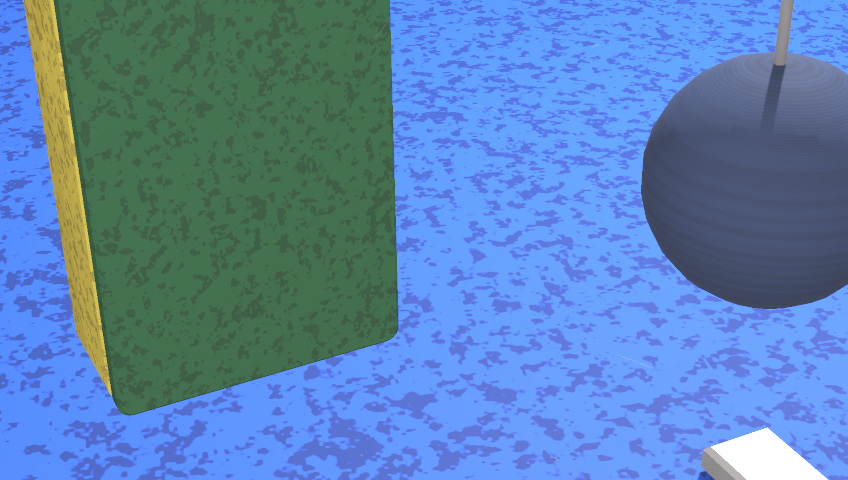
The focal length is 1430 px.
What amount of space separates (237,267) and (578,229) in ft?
1.352

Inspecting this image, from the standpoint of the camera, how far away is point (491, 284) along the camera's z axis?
2.167 ft

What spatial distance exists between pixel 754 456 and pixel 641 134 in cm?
30.5

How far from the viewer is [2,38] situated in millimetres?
937

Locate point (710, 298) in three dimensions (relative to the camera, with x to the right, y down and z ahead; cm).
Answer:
(12.9, 2.6, 64.8)

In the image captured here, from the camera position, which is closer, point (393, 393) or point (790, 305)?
point (790, 305)

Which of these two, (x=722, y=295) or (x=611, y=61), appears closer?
(x=722, y=295)

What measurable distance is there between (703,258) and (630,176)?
15.81 inches

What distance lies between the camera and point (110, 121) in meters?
0.282

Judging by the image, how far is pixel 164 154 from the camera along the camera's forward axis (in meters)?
0.290

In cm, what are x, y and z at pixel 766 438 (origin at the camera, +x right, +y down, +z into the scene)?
(12.8, 7.4, 53.8)

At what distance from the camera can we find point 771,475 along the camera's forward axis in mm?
519

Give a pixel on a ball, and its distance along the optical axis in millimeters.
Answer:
[754,180], 343 millimeters

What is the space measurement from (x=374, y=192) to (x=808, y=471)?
26.9cm

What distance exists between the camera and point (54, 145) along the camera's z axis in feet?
1.006

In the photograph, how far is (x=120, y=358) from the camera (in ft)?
1.007

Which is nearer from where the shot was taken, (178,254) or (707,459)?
(178,254)

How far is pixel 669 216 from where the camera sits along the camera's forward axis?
36.1 cm
